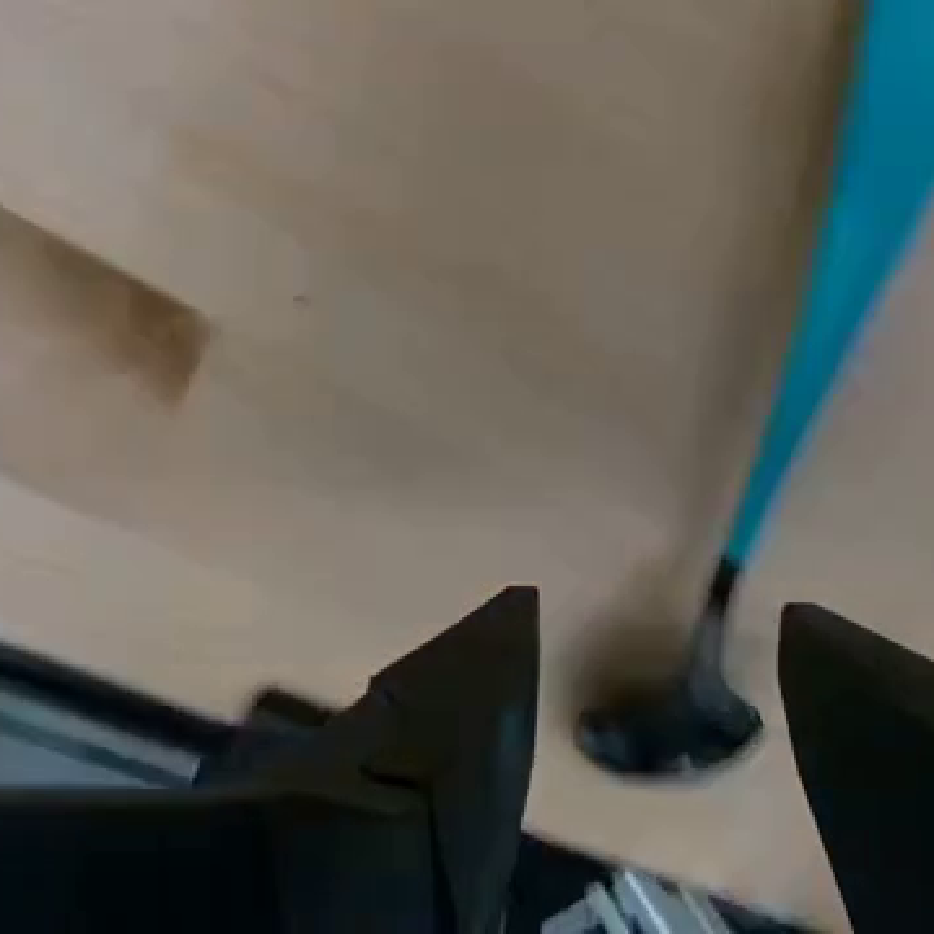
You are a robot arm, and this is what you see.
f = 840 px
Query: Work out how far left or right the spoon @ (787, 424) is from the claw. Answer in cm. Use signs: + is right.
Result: +1.7
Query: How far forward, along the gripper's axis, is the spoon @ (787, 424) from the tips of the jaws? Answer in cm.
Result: 1.7
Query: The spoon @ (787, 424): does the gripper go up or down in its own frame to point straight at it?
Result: up
